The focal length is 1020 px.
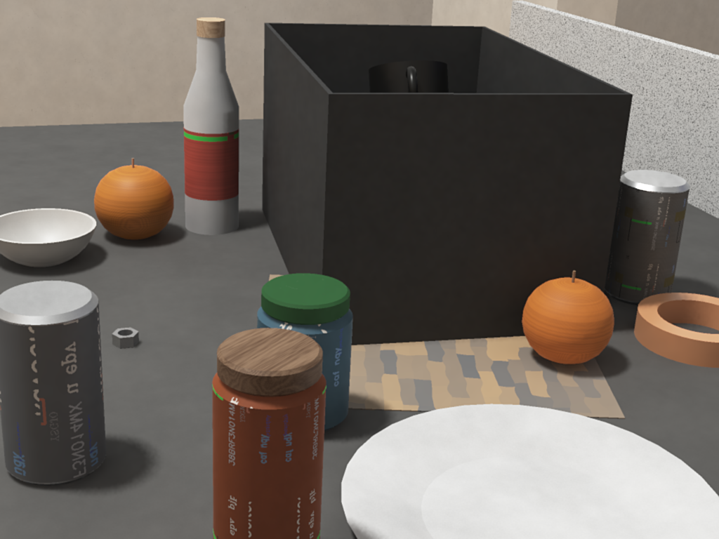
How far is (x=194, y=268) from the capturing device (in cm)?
104.1

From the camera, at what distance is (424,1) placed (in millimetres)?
4179

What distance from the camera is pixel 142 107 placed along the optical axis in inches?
145.43

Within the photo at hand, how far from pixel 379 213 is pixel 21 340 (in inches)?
12.86

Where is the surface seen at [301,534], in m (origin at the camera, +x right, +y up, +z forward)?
(-0.032, -0.147, 0.566)

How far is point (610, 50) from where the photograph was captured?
147.8 centimetres

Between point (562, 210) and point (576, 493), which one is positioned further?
point (562, 210)

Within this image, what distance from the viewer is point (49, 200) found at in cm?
122.3

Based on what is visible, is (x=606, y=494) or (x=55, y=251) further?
(x=55, y=251)

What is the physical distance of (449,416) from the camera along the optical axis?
750 millimetres

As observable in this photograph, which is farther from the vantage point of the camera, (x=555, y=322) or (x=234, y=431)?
(x=555, y=322)

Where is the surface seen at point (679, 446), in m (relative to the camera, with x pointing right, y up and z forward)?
(0.237, -0.131, 0.757)

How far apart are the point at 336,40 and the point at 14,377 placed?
64.9cm

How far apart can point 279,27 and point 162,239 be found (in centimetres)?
27.2

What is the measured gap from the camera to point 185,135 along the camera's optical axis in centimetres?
111.0

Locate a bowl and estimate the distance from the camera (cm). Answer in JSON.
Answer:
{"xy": [44, 231], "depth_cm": 107.8}

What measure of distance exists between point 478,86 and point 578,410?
1.754 ft

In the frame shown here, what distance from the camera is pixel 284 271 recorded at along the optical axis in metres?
1.043

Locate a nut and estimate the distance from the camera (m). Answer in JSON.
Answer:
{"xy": [125, 337], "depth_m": 0.860}
